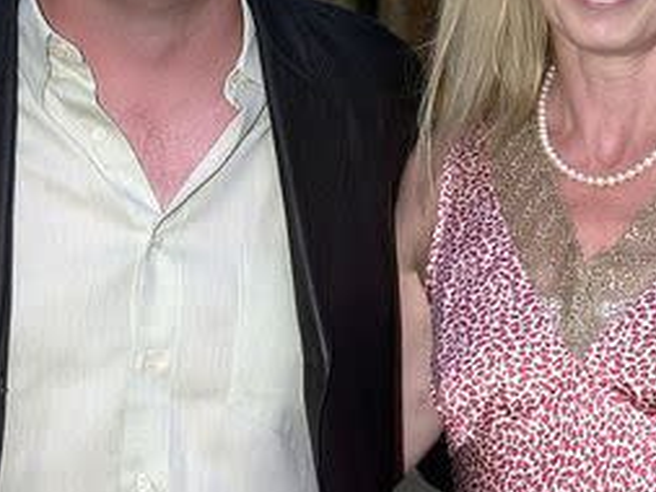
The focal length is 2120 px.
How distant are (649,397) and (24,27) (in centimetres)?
135

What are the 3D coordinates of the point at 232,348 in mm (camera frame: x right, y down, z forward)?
(-164, 175, 3634)

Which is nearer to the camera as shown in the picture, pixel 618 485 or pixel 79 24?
pixel 618 485

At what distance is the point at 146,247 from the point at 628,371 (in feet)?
2.85

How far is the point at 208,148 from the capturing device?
3767mm

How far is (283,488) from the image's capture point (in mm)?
3652

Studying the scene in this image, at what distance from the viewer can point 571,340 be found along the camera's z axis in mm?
3286

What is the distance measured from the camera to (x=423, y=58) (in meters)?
4.23

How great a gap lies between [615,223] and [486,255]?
0.70 feet

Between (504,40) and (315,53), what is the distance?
427mm

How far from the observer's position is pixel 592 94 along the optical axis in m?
3.53

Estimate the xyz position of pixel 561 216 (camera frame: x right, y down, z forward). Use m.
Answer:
(0.37, -0.05, 3.45)

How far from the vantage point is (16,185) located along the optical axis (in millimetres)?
3669

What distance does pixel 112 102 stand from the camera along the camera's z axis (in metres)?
3.77

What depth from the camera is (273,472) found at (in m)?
3.63

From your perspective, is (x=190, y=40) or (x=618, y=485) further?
(x=190, y=40)

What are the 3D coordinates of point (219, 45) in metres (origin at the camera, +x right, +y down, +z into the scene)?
(-0.20, -0.37, 3.87)

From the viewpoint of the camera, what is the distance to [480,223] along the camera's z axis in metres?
3.53

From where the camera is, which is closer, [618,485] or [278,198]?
[618,485]

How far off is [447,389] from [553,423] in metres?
0.21

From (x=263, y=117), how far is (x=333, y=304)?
1.30 feet
